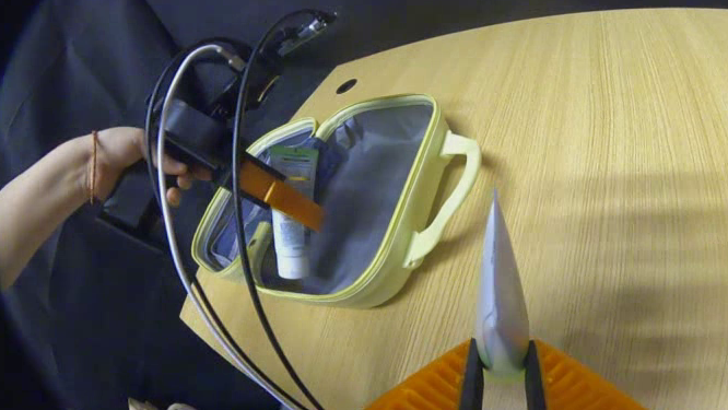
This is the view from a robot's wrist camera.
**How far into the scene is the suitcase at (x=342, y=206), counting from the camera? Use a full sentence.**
From where the picture was taken, the suitcase at (x=342, y=206) is about 0.466 m away.

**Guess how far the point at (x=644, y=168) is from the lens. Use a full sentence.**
From where the picture was taken, the point at (x=644, y=168) is about 0.263 m away.

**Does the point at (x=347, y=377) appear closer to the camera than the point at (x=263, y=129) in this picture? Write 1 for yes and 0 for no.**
1

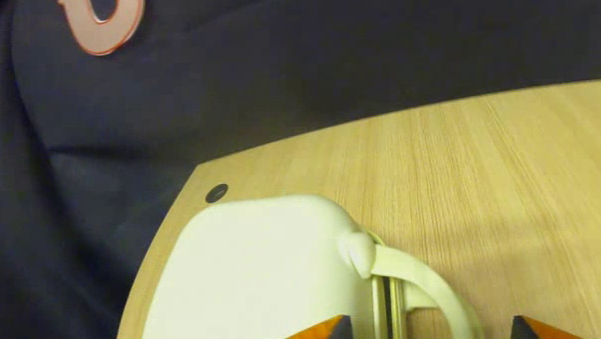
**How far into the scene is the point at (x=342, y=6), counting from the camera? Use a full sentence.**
From where the picture was taken, the point at (x=342, y=6) is about 0.422 m away.

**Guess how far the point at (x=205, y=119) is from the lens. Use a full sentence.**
From where the picture was taken, the point at (x=205, y=119) is about 0.632 m away.

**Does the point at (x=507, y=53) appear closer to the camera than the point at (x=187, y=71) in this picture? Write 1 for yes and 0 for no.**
1

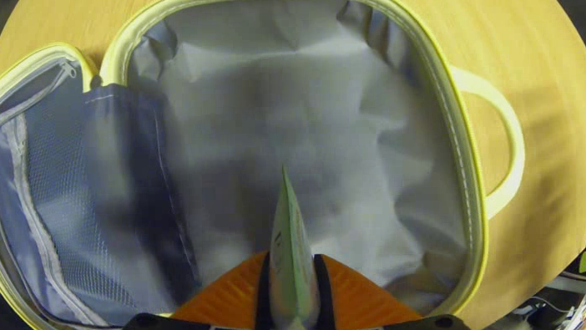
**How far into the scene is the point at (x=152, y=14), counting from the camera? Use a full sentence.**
From where the picture was taken, the point at (x=152, y=14) is about 0.153 m away.

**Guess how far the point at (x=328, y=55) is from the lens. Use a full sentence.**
From where the picture was taken, the point at (x=328, y=55) is about 0.207 m away.

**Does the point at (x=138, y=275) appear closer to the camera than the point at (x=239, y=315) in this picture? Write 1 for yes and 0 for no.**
0

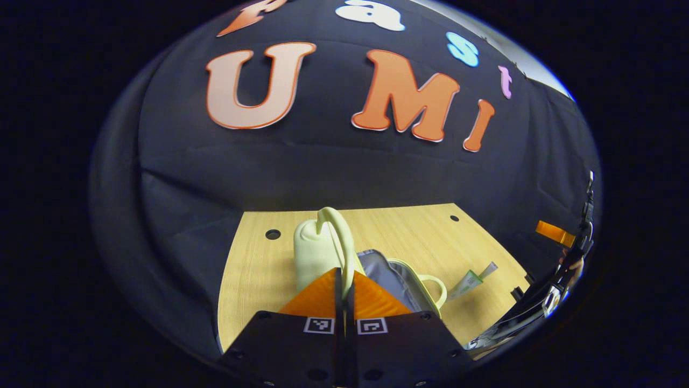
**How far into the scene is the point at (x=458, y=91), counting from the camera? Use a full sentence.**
From where the picture was taken, the point at (x=458, y=91) is about 0.345 m away.

